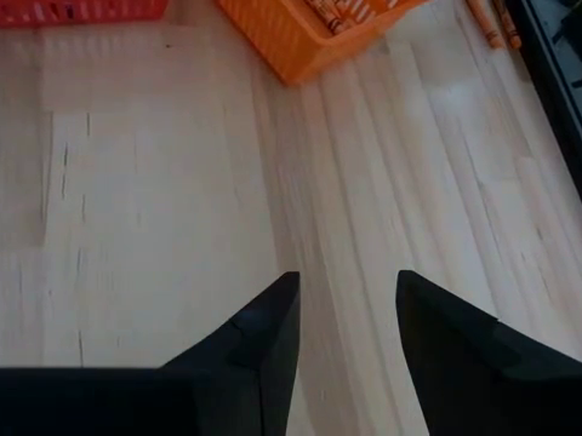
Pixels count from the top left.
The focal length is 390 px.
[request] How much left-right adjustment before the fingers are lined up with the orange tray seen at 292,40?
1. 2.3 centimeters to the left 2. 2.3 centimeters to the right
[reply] 1
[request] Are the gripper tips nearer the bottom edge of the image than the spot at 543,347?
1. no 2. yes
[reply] 1
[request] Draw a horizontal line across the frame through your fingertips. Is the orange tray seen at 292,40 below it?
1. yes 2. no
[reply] 2
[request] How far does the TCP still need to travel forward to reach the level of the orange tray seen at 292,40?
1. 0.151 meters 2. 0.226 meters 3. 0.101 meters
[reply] 1
